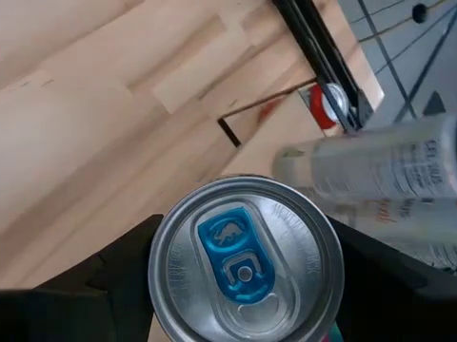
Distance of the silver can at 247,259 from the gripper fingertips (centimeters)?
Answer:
3.0 cm
